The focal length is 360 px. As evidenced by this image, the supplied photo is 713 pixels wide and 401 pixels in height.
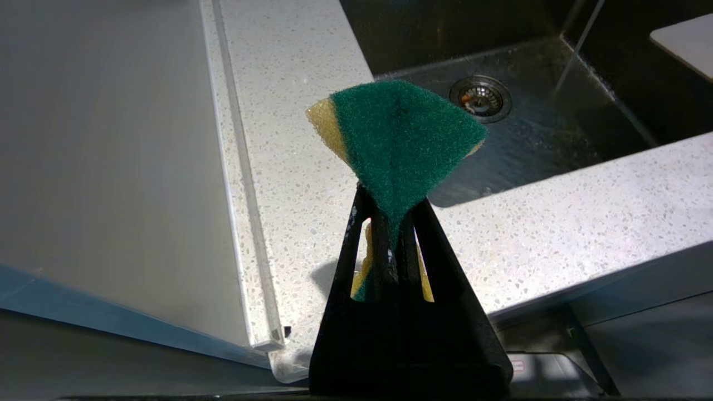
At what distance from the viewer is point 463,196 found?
59.0cm

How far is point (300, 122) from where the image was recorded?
1.280 ft

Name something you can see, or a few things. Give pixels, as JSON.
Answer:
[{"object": "green-and-yellow sponge", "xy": [398, 134]}]

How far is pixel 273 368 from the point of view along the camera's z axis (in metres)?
0.28
